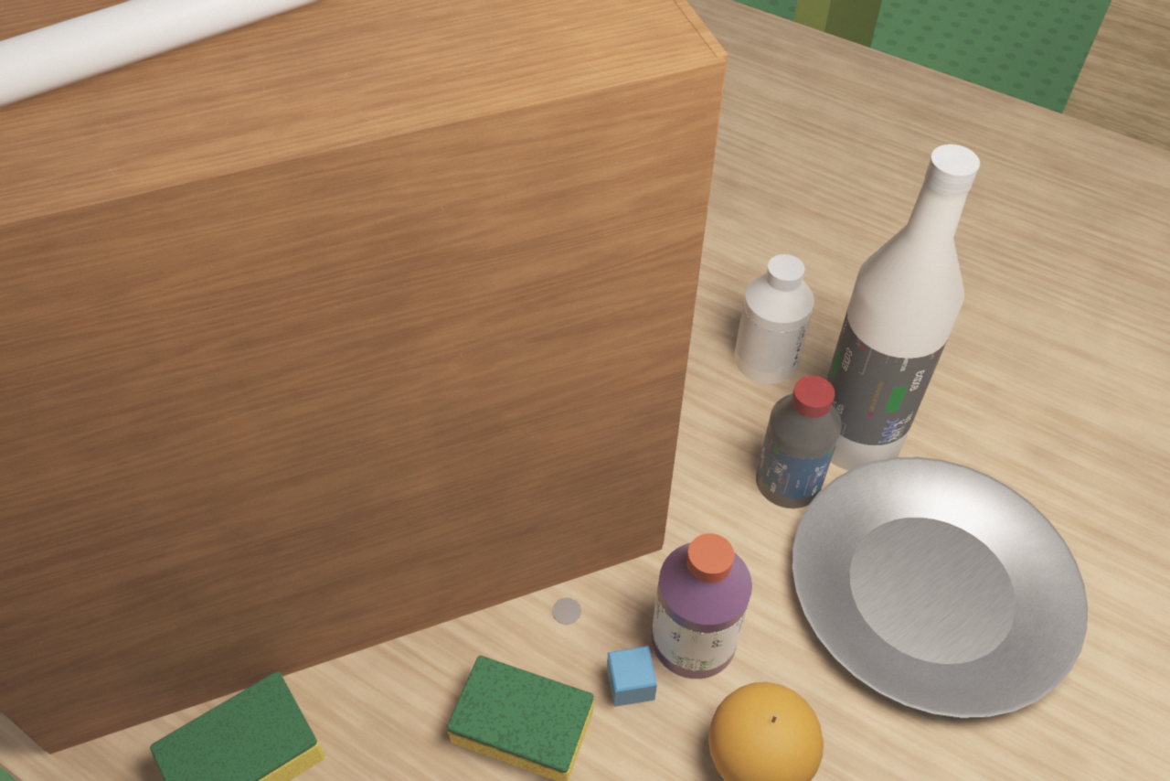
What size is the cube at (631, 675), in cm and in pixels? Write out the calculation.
True size ≈ 3.7 cm
Edges: (627, 650), (636, 702)
Size in pixels = sqrt((636 - 627)^2 + (702 - 650)^2) = 53 px
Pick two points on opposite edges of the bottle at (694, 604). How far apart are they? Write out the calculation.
True size ≈ 6.0 cm
Edges: (656, 597), (745, 614)
Size in pixels = sqrt((745 - 656)^2 + (614 - 597)^2) = 91 px
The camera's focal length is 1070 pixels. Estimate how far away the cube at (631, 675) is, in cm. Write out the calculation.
Distance from the camera = focal length * true size / size in pixels = 1070 * 3.7 / 53 = 74.7 cm
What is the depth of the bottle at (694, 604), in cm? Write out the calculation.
Distance from the camera = focal length * true size / size in pixels = 1070 * 6.0 / 91 = 70.5 cm
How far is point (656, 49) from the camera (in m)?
0.498
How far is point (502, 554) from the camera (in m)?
0.761
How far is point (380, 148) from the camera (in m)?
0.460
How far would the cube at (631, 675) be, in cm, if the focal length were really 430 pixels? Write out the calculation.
Distance from the camera = focal length * true size / size in pixels = 430 * 3.7 / 53 = 30.0 cm
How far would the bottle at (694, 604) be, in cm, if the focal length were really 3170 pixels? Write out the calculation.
Distance from the camera = focal length * true size / size in pixels = 3170 * 6.0 / 91 = 209.0 cm
